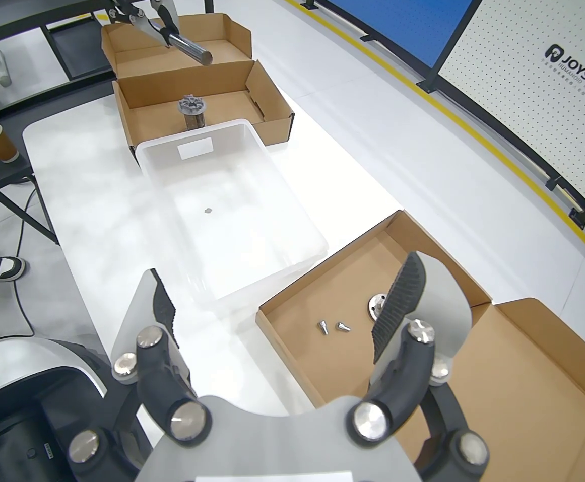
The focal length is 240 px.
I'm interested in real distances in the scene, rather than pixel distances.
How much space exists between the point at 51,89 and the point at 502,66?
2.56 metres

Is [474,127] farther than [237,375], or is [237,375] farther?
[474,127]

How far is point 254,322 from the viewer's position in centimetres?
36.8

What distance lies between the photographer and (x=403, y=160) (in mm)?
1495

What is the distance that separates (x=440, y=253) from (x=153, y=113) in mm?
664

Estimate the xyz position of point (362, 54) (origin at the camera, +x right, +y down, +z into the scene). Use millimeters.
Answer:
(587, -1588, 1995)

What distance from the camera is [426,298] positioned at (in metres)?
0.08

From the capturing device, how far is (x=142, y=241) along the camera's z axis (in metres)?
0.40

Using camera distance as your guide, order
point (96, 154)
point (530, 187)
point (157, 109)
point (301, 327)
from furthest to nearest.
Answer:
point (530, 187), point (157, 109), point (96, 154), point (301, 327)

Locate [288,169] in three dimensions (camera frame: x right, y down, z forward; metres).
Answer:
(-0.013, -0.149, 0.518)

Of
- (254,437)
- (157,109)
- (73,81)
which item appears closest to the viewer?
(254,437)

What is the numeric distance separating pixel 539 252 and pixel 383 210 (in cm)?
150.1

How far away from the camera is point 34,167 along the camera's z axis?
16.71 inches

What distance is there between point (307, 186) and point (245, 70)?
1.161 feet

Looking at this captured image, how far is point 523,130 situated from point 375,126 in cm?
104.3

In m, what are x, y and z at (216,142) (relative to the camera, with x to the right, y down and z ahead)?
(-0.147, -0.184, 0.453)

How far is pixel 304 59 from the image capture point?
6.061 ft

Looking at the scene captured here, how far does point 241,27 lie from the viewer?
0.58 meters

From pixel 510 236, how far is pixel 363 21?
2015 mm

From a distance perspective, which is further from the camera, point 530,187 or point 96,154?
point 530,187

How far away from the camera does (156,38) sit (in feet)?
1.05

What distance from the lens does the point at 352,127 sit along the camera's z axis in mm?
1567

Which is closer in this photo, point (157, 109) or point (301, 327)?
point (301, 327)
